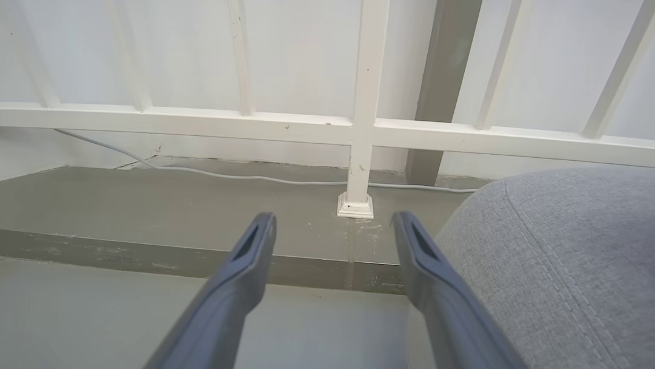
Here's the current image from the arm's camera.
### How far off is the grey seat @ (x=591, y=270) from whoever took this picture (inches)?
5.9 in

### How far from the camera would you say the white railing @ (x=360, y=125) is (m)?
0.514 m

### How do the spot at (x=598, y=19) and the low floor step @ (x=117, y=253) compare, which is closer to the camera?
the low floor step @ (x=117, y=253)

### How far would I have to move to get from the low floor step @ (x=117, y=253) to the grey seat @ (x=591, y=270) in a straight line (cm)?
64.5 cm

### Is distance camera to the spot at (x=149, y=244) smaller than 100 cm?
yes

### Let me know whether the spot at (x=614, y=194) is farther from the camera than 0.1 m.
yes

